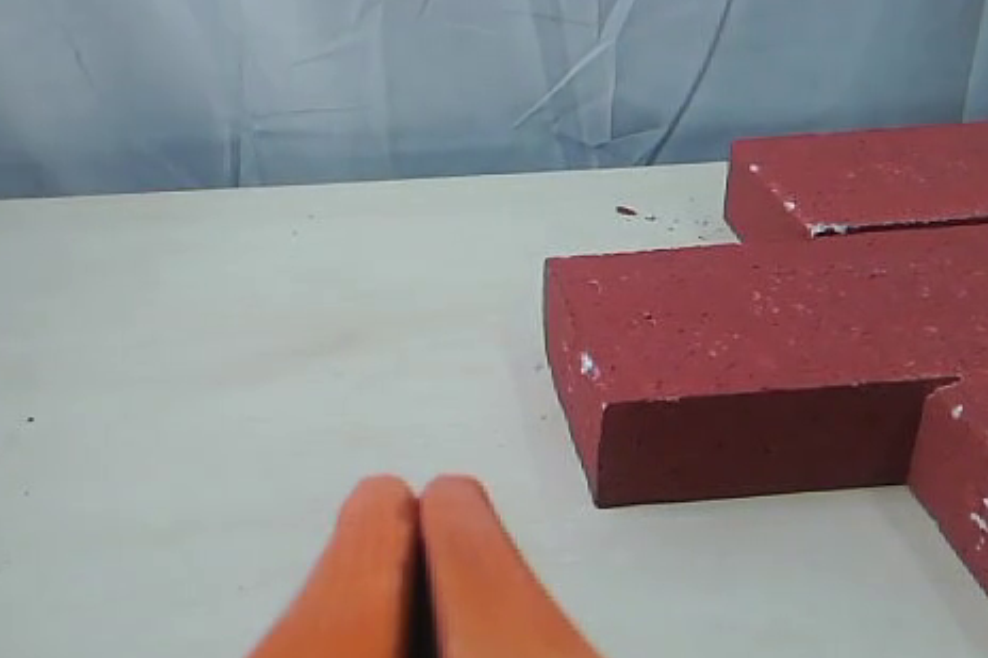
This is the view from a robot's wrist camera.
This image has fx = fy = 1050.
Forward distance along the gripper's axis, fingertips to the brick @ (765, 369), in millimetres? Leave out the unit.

260

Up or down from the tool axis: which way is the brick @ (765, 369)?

down

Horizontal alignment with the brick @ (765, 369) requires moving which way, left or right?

right

